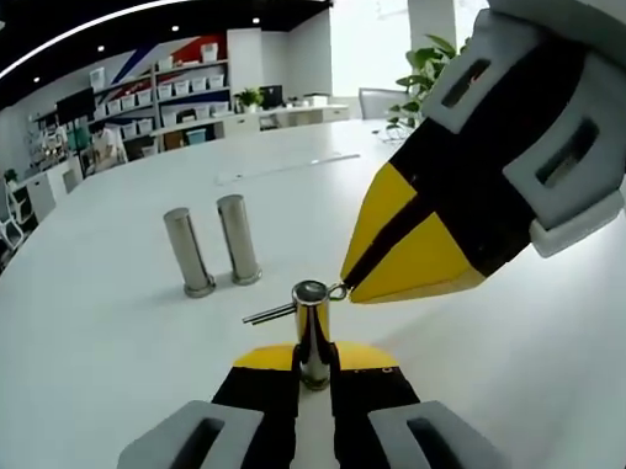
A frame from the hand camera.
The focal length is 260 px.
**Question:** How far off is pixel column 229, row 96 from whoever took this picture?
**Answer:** 4.42 m.

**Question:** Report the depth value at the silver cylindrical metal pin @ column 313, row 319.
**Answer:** 0.09 m.

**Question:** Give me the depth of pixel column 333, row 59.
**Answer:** 3.87 m.

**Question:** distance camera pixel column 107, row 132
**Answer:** 2.86 m.

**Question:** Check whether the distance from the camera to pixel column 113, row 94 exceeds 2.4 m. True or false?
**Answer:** True.

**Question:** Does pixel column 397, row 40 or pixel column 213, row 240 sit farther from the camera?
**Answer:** Pixel column 397, row 40.

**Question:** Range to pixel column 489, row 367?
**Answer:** 0.11 m.

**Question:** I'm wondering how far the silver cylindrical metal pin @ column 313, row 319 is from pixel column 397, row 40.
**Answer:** 3.77 m.

